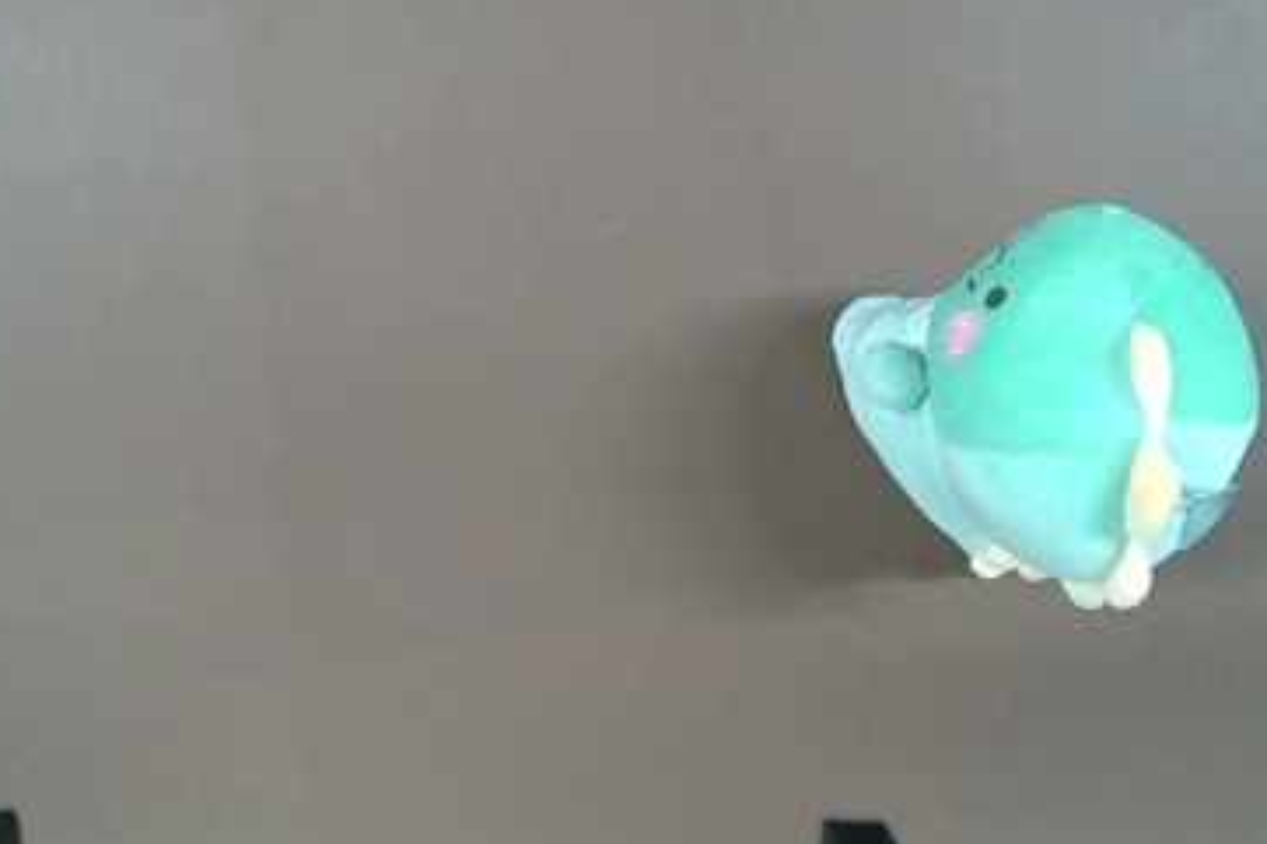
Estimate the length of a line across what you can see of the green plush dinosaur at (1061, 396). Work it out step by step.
True size ≈ 11.9 cm
Opposite edges: (998, 254), (1147, 590)
Apparent size = √((1147 − 998)² + (590 − 254)²) = 368 px
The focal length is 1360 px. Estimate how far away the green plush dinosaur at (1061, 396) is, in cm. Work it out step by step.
Depth = focal length × true size ÷ apparent size = 1360 × 11.9 ÷ 368 = 44.0 cm
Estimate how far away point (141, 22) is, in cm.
60.0
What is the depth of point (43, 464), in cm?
62.1
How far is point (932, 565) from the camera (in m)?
0.613
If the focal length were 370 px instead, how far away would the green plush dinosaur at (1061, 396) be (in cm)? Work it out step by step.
Depth = focal length × true size ÷ apparent size = 370 × 11.9 ÷ 368 = 12.0 cm
